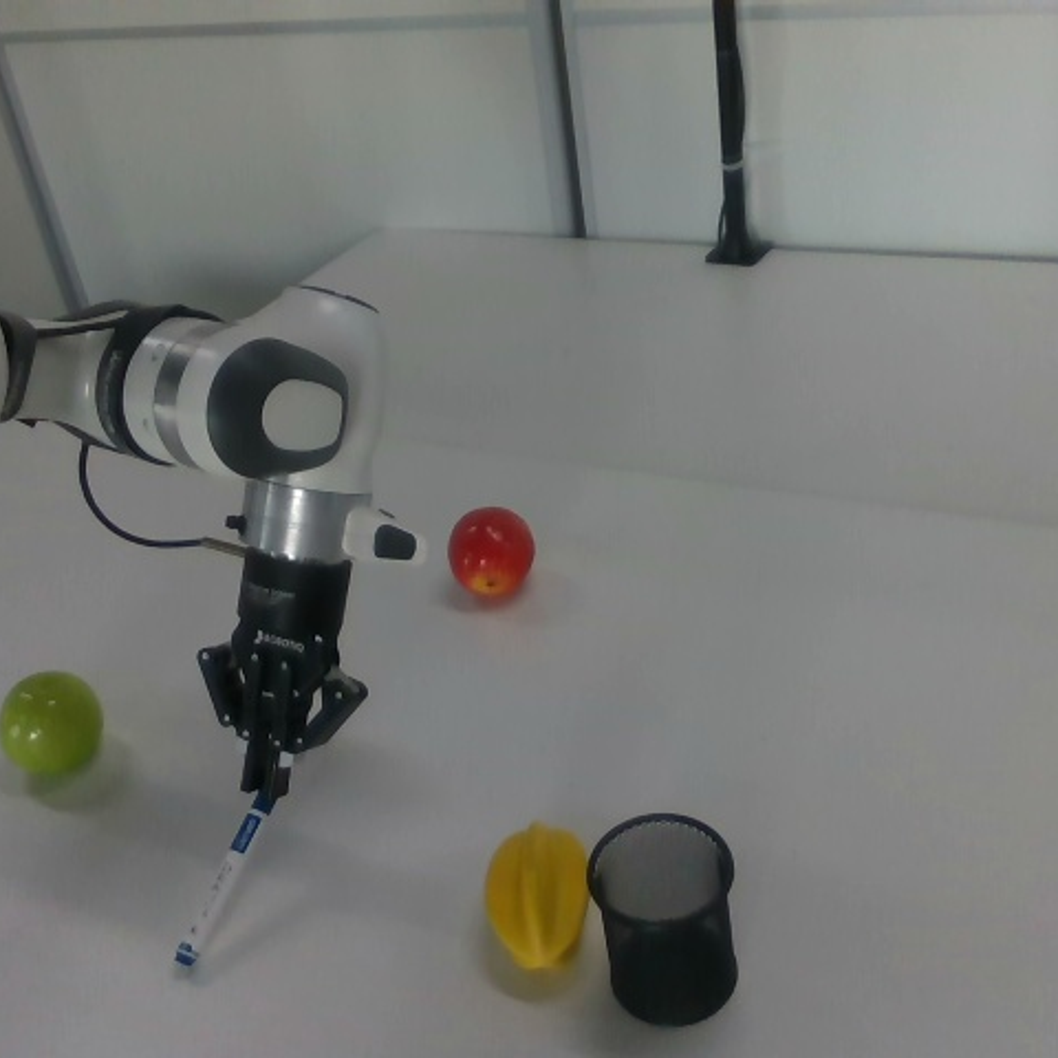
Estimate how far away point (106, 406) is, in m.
0.855
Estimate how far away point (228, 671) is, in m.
0.975
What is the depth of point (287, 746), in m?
0.951
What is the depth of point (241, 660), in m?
0.962
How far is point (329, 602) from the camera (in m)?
0.934
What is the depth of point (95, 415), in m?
0.862
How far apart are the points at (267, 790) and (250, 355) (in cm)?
32.6
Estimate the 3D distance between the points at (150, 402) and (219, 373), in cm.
5.5
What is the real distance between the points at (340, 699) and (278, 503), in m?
0.143
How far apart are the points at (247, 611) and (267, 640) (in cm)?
3.4
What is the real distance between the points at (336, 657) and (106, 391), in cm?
24.2
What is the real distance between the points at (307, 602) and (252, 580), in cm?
4.2
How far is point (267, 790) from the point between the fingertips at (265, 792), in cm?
1.6
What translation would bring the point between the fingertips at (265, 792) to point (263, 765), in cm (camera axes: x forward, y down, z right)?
0.4, -1.8, -0.2
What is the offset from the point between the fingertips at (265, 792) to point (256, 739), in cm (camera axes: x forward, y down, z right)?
-0.8, -4.0, -0.5
